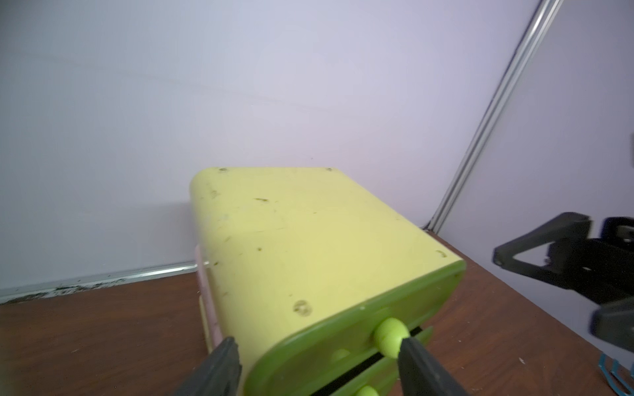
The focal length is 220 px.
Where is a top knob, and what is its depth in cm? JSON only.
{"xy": [391, 336], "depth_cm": 14.4}
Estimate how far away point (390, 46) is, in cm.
39.1
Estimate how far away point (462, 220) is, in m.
0.711
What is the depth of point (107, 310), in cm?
32.0
